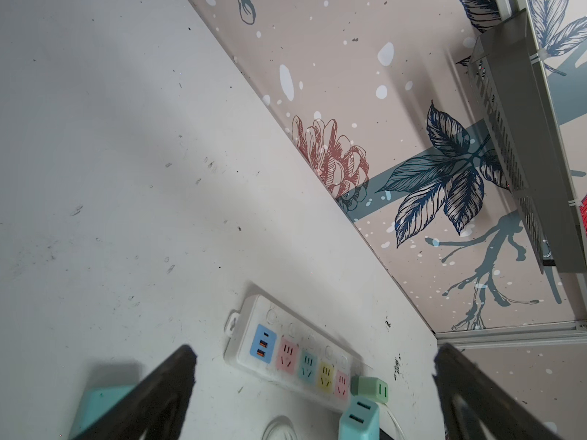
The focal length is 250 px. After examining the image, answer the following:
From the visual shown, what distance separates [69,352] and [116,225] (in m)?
0.108

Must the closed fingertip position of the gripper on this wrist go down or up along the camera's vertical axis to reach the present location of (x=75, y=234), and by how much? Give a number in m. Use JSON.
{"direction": "up", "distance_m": 0.037}

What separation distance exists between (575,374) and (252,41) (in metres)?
1.080

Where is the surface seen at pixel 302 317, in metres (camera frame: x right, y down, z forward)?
(0.017, 0.151, 0.417)

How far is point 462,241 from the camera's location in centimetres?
62.2

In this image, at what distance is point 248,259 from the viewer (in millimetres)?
376

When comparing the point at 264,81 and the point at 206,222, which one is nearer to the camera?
the point at 206,222

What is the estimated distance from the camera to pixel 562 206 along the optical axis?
1.092 feet

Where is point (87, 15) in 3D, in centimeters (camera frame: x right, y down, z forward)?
(-24.8, -23.2, 31.5)

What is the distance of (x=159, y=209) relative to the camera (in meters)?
0.306

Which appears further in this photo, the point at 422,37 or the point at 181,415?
the point at 422,37

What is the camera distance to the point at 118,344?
0.796ft

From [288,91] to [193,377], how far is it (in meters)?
0.539

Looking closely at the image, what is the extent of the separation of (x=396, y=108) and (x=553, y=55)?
24.7 centimetres

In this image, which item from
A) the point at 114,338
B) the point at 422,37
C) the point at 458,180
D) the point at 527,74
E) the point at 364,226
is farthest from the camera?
the point at 364,226

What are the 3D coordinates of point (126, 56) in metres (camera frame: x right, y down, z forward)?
(-0.215, -0.198, 0.336)

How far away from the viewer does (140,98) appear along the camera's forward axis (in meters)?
0.332

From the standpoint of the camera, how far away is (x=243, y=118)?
1.518 ft

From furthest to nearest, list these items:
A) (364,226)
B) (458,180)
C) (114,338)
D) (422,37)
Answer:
1. (364,226)
2. (458,180)
3. (422,37)
4. (114,338)

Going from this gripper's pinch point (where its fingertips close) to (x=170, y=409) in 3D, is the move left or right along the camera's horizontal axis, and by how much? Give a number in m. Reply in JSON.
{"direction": "left", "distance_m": 0.047}

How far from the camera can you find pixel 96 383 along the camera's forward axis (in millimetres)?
225

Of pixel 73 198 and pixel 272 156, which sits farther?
pixel 272 156

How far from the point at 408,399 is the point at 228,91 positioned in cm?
73.9

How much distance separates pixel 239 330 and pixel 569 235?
1.704ft

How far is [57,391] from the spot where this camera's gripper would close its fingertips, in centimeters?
23.2

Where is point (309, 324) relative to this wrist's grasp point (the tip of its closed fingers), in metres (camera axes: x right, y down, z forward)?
(0.021, 0.116, 0.327)

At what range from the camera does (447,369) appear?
0.083 meters
